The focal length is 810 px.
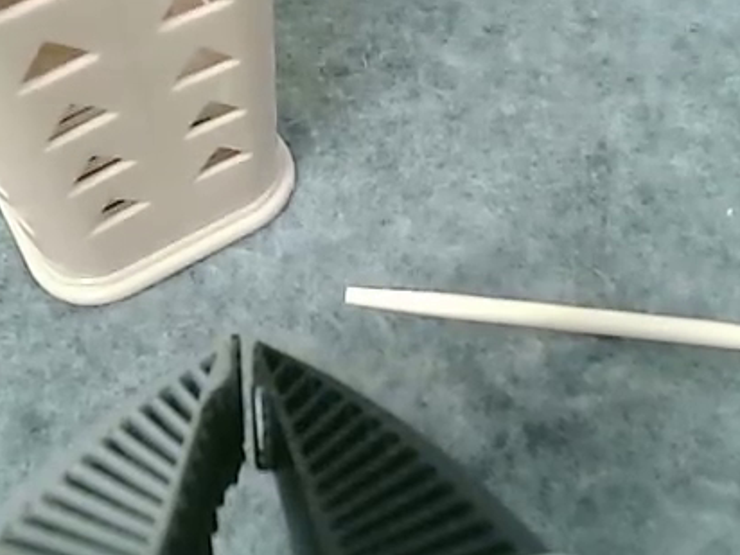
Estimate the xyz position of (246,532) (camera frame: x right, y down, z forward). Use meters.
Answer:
(-0.025, 0.051, 0.169)

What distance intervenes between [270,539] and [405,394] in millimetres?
41

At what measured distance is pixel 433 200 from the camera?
198 mm

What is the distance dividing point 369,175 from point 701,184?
80 mm

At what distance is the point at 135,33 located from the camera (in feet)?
0.41

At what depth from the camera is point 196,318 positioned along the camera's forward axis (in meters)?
0.18

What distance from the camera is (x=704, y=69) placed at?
0.706 ft

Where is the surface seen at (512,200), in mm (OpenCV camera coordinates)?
(34, -19, 199)

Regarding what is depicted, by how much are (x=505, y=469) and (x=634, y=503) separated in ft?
0.09

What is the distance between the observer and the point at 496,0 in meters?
0.22

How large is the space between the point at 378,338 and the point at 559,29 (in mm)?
99

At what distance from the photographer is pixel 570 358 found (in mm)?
184

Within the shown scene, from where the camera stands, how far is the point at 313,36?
21.3 cm

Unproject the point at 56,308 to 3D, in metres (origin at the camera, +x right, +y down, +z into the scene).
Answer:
(-0.071, 0.007, 0.181)

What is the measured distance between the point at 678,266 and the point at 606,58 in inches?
2.29

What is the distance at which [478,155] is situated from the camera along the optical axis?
0.20 metres

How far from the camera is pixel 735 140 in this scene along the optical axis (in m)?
0.21

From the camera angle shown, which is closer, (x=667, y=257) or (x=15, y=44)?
(x=15, y=44)

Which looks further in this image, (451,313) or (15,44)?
(451,313)
